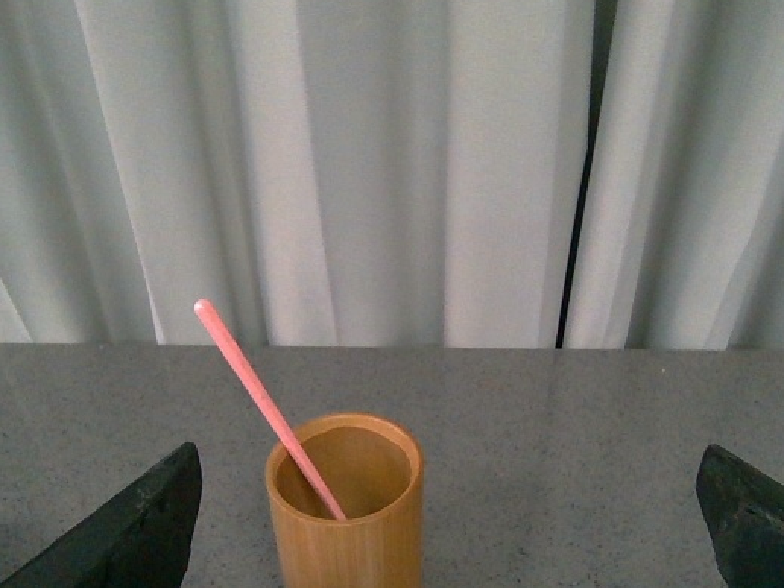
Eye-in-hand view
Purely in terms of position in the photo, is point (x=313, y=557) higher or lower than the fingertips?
lower
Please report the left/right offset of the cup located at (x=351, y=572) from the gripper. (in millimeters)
26 mm to the left
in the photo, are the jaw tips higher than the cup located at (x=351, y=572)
yes
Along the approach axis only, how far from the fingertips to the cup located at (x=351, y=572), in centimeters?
~11.7 cm
